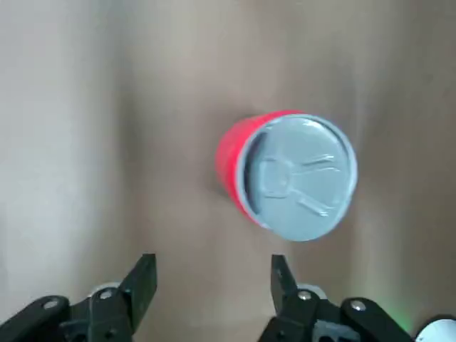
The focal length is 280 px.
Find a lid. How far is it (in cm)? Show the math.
Pixel: (301, 174)
Edges: (300, 114), (300, 240)
Size in pixels = 240 - 114 = 126 px
Real size ≈ 17.2 cm
Depth = focal length × real size / size in pixels = 280 × 17.2 / 126 = 38.2 cm
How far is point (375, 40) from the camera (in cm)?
57.8
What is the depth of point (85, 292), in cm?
56.1
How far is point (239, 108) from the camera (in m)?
0.56
